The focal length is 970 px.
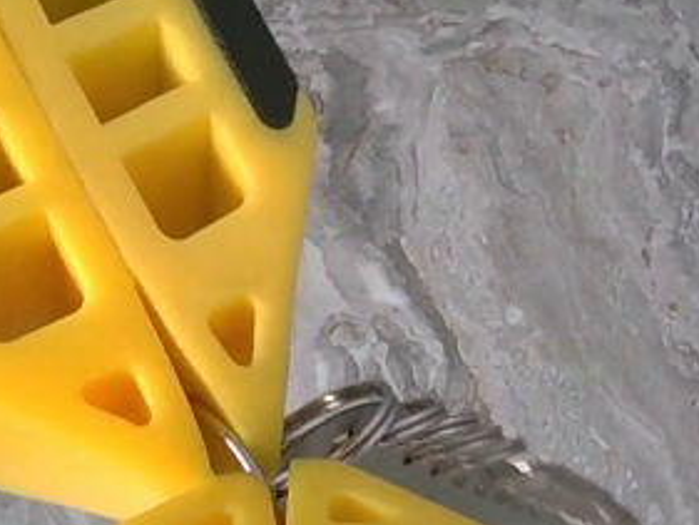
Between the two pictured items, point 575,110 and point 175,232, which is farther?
point 575,110

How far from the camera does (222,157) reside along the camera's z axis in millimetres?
100

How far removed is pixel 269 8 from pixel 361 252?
233 millimetres

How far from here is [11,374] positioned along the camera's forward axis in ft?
0.28

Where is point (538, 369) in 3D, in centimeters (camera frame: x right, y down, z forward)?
(10.2, 5.7, 55.4)

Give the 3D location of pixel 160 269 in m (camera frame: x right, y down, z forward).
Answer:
(-0.018, 0.001, 0.093)

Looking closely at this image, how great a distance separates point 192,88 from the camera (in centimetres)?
9.8

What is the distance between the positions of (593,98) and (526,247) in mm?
115

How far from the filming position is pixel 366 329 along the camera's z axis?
588 millimetres

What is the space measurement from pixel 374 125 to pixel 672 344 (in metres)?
0.23

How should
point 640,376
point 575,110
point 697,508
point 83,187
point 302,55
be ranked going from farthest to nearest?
point 302,55, point 575,110, point 640,376, point 697,508, point 83,187

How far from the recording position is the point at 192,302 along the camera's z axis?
0.306 ft

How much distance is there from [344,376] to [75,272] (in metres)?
0.49

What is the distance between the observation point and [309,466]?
93 mm

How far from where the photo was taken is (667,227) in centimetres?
57.7

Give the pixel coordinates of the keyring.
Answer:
[451, 436]

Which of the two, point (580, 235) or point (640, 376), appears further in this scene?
point (580, 235)

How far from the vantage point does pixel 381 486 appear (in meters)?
0.09
